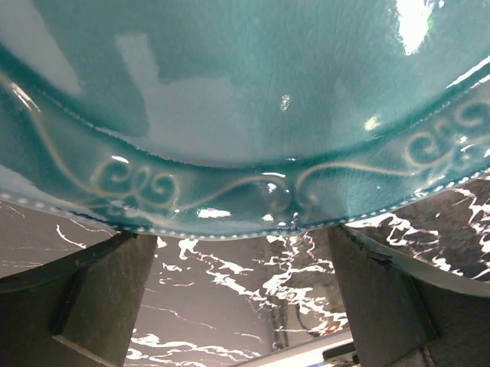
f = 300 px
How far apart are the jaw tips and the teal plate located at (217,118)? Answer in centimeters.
6 cm
